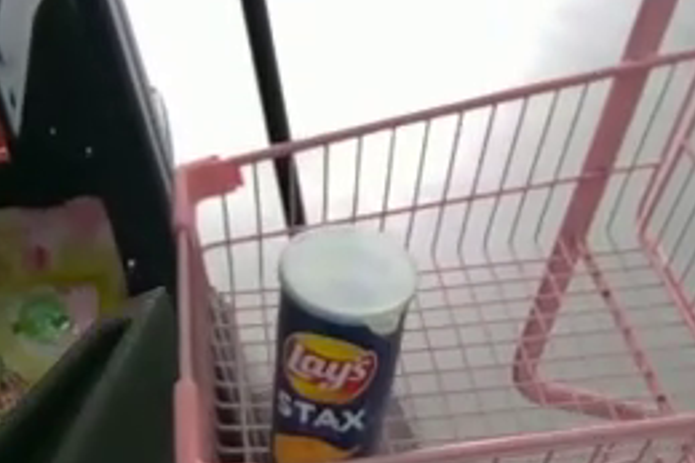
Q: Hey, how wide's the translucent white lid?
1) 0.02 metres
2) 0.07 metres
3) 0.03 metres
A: 2) 0.07 metres
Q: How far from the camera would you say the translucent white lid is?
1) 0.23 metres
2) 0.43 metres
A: 2) 0.43 metres
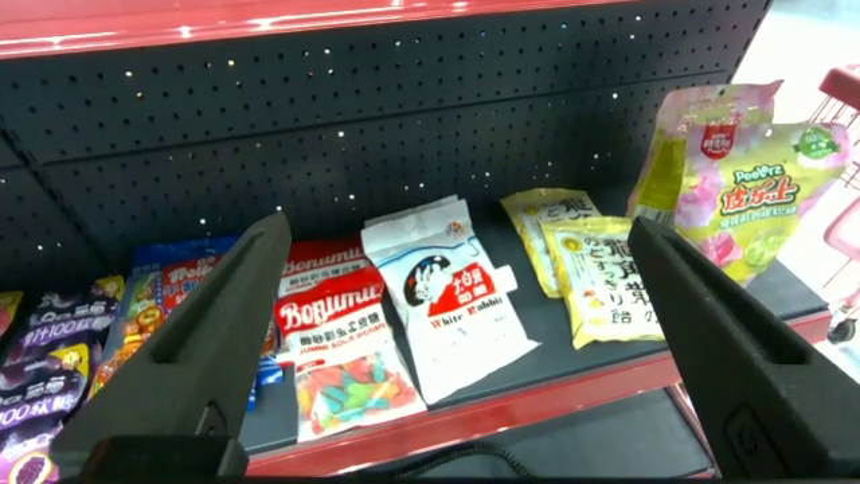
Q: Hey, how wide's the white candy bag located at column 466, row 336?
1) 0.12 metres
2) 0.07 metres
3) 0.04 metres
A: 1) 0.12 metres
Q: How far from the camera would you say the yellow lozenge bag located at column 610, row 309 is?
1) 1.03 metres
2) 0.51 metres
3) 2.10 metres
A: 2) 0.51 metres
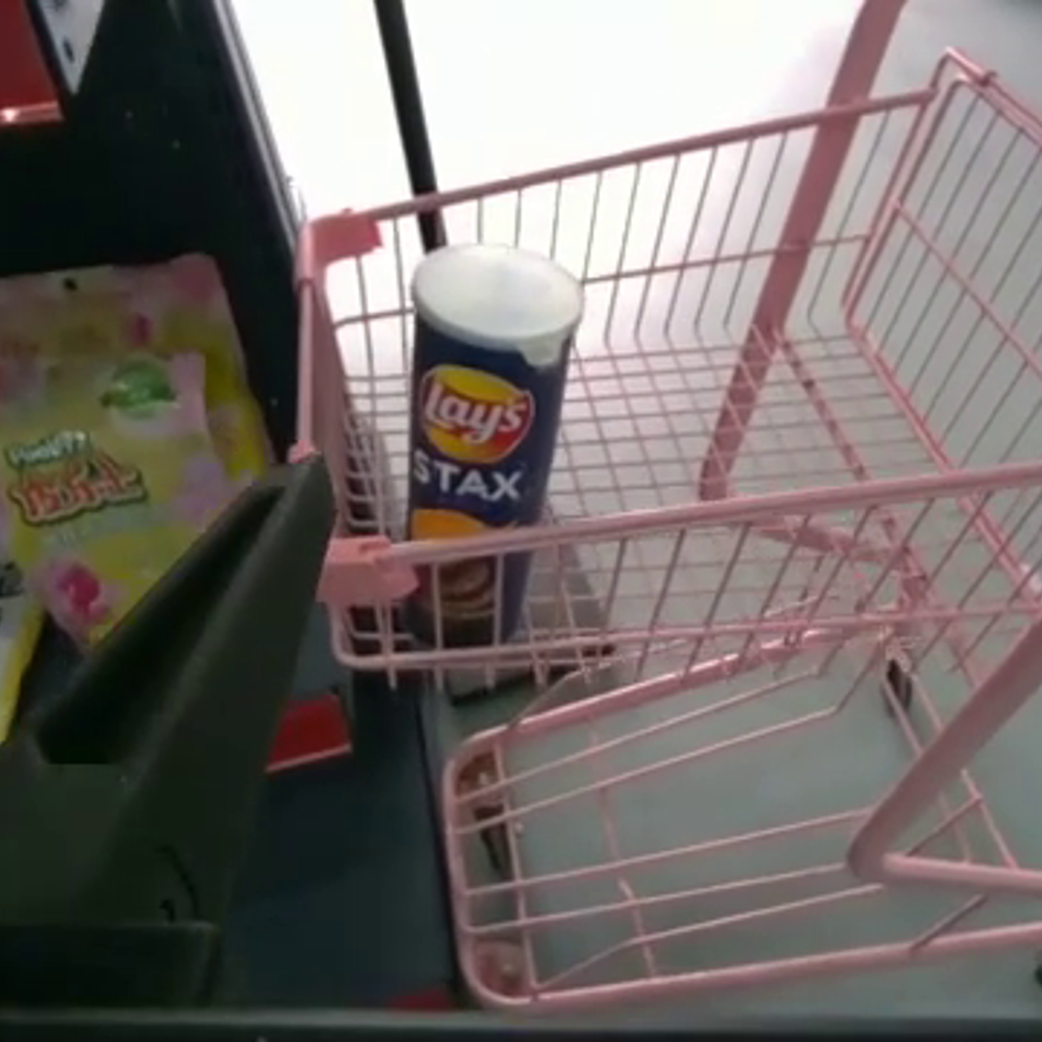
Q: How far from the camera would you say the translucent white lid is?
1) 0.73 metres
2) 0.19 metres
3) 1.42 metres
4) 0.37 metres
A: 4) 0.37 metres
